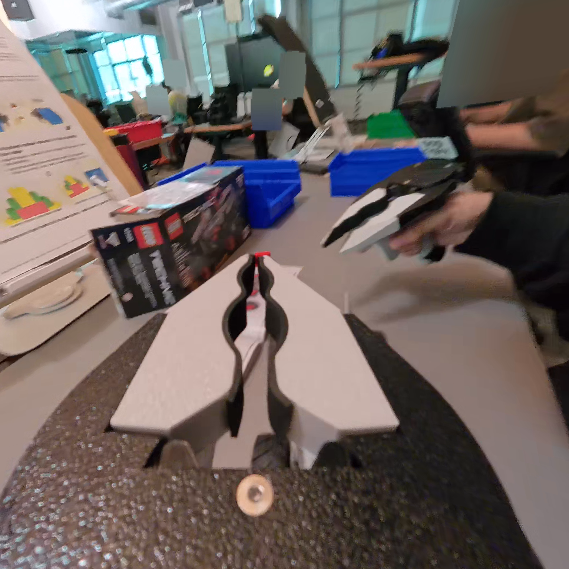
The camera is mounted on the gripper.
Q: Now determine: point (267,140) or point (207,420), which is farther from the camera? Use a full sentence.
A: Between point (267,140) and point (207,420), the more distant from the lens is point (267,140).
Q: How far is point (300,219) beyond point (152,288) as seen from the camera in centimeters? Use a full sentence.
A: Measured from the camera, point (300,219) sits behind point (152,288) by 28.8 centimeters.
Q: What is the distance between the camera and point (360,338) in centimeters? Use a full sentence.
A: Seen from the camera, point (360,338) lies at a depth of 9.0 centimeters.
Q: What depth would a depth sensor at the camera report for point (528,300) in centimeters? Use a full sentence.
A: The estimated depth of point (528,300) from the camera is 43.1 centimeters.
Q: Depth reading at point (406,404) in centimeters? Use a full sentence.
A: The camera is separated from point (406,404) by 7.2 centimeters.
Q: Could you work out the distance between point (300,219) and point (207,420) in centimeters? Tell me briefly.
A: Straight-line distance, point (300,219) to point (207,420): 66.6 centimeters.
